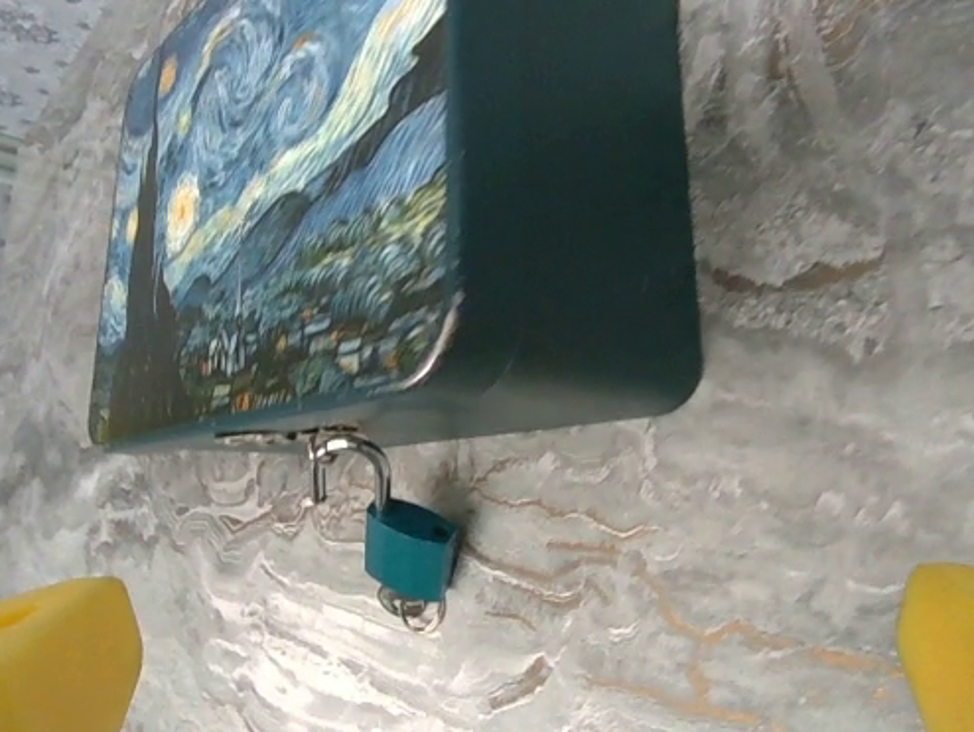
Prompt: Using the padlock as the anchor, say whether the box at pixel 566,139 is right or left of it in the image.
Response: right

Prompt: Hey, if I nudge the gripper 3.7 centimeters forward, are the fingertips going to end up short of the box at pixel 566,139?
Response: yes

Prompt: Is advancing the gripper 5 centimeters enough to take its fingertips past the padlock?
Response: no

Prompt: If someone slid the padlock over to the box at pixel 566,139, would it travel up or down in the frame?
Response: up

